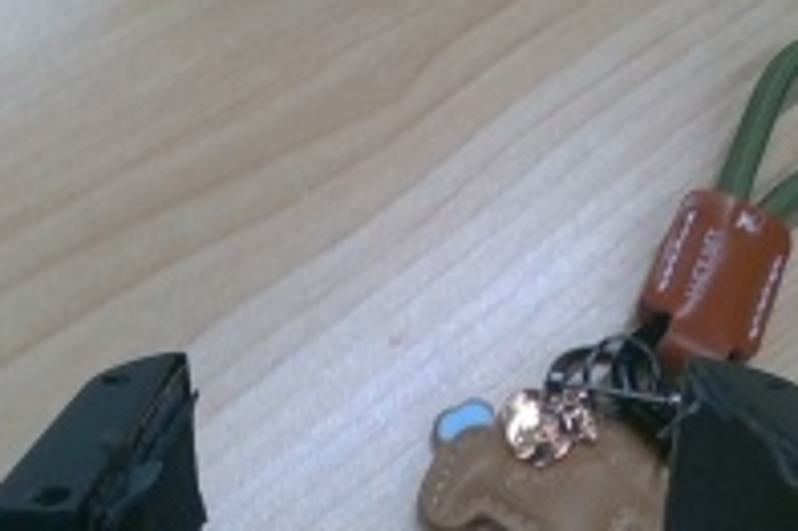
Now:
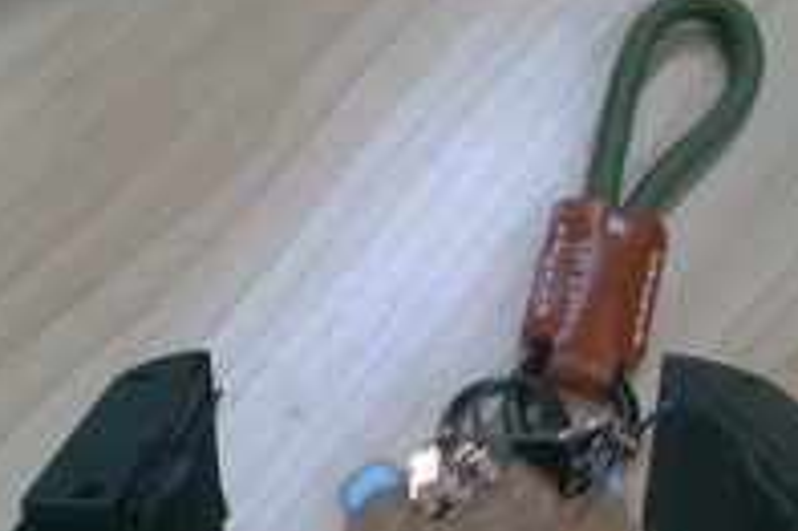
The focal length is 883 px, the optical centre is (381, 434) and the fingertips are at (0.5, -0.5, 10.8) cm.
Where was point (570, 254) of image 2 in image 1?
[697, 239]
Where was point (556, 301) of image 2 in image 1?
[679, 280]
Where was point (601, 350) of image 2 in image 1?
[716, 337]
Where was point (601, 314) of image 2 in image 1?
[721, 301]
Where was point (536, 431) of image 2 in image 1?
[646, 394]
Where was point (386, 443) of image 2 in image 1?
[489, 384]
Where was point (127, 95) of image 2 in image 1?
[280, 24]
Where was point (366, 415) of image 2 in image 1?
[471, 354]
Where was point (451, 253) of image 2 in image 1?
[574, 225]
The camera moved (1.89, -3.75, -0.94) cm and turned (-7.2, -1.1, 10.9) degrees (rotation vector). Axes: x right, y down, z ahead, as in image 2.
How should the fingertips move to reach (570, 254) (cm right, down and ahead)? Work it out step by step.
In image 1: (697, 239)
Lens distortion: small
With the camera's turn undone = (697, 239) rotated by (7.2, 1.1, -10.9) degrees = (674, 56)
Disparity in y = 56 - 254 = -198 px
Pixels from centre = 56 - 434 = -378 px
Depth = (focal length · move down - pixels from centre · move ahead) / disparity = (883 · (-3.75) - (-378) · (-0.94)) / (-198) = (-3311.25 - 355.32) / (-198) = -3666.57 / (-198) = 18.5 cm
Right of the camera = (x - centre x) · depth / focal length = (570 - 381) · 18.5 / 883 = 4.0 cm
Down from the camera = (y - centre y) · depth / focal length = (254 - 434) · 18.5 / 883 = -3.8 cm
Offset = (right, down, depth) - fingertips = (4.0, -3.8, 18.5) - (0.5, -0.5, 10.8) = (3.5, -3.3, 7.7) cm
Would the fingertips close on that exact spot? no
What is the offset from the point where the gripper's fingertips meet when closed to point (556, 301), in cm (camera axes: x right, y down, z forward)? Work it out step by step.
In image 1: (679, 280)
Lens distortion: small
With the camera's turn undone = (679, 280) rotated by (7.2, 1.1, -10.9) degrees = (662, 103)
Disparity in y = 103 - 301 = -198 px
Pixels from centre = 103 - 434 = -331 px
Depth = (focal length · move down - pixels from centre · move ahead) / disparity = (883 · (-3.75) - (-331) · (-0.94)) / (-198) = (-3311.25 - 311.14) / (-198) = -3622.39 / (-198) = 18.3 cm
Right of the camera = (x - centre x) · depth / focal length = (556 - 381) · 18.3 / 883 = 3.6 cm
Down from the camera = (y - centre y) · depth / focal length = (301 - 434) · 18.3 / 883 = -2.8 cm
Offset = (right, down, depth) - fingertips = (3.6, -2.8, 18.3) - (0.5, -0.5, 10.8) = (3.1, -2.3, 7.5) cm
Would the fingertips close on that exact spot? no
